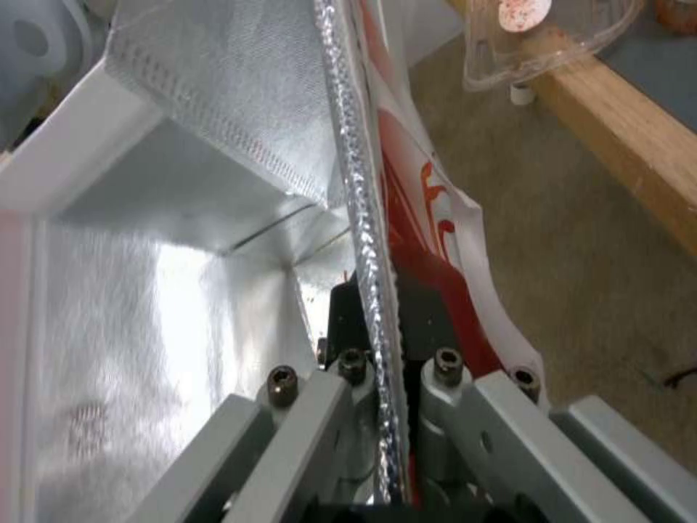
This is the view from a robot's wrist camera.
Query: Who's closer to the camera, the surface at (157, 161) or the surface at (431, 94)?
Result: the surface at (157, 161)
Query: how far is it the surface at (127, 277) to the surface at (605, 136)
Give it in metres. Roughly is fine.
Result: 0.29 m
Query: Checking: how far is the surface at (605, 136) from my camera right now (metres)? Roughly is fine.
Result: 0.20 m
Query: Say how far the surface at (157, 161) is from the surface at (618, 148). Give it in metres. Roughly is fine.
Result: 0.25 m
